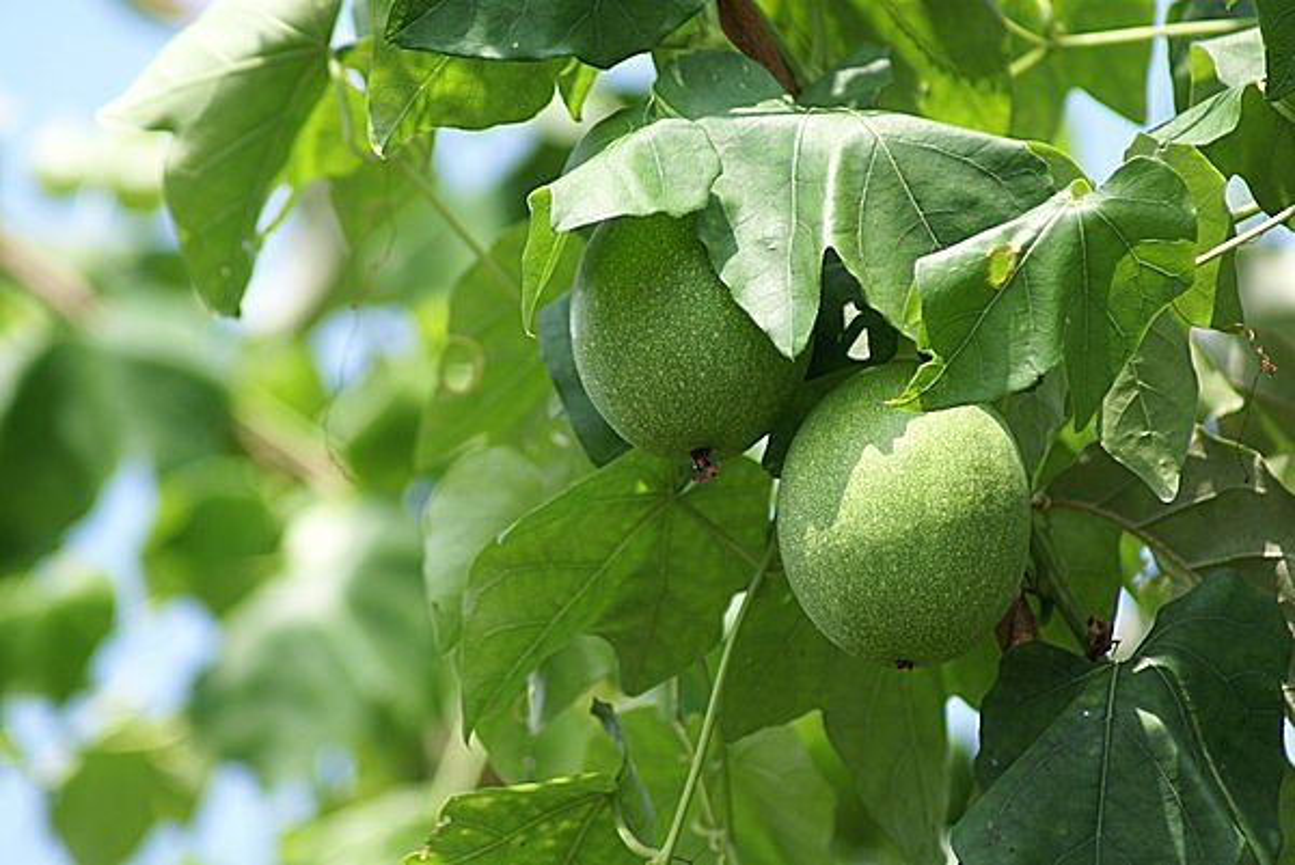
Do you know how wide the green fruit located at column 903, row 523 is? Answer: 6.7 centimetres
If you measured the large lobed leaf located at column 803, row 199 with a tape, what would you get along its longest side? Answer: 13.8 centimetres
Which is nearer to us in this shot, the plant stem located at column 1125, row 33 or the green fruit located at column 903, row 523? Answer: the green fruit
